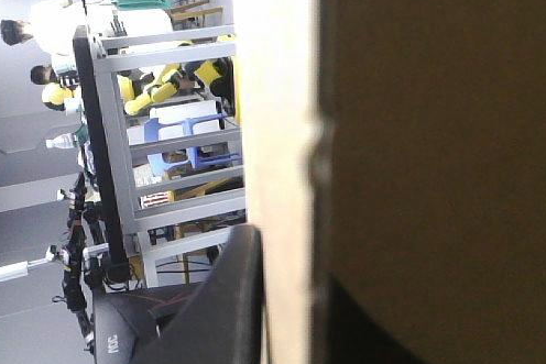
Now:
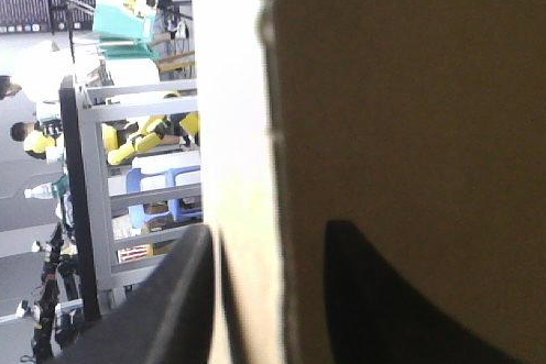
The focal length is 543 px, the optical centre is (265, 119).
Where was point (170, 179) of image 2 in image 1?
[187, 129]
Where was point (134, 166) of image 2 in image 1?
[152, 116]
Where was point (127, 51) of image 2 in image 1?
[138, 0]
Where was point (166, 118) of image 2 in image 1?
[181, 67]
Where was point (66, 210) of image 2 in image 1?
[87, 159]
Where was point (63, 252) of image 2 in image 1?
[87, 199]
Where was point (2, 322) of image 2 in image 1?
[33, 266]
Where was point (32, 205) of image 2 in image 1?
[54, 155]
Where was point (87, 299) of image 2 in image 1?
[113, 243]
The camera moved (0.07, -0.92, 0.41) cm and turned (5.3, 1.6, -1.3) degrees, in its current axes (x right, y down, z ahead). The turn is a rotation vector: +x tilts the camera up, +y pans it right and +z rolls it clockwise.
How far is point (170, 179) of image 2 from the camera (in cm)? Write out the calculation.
In image 1: (187, 129)
Lens distortion: small
With the camera's turn undone = (187, 129) rotated by (-5.3, -1.6, 1.3) degrees = (170, 178)
Disparity in y = 178 - 179 = -1 px, too small to triangulate
Depth: about 353.4 cm
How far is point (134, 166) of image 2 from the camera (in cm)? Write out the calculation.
In image 1: (152, 116)
Lens distortion: small
With the camera's turn undone = (152, 116) rotated by (-5.3, -1.6, 1.3) degrees = (135, 164)
Disparity in y = 164 - 166 = -2 px, too small to triangulate
Depth: about 357.9 cm
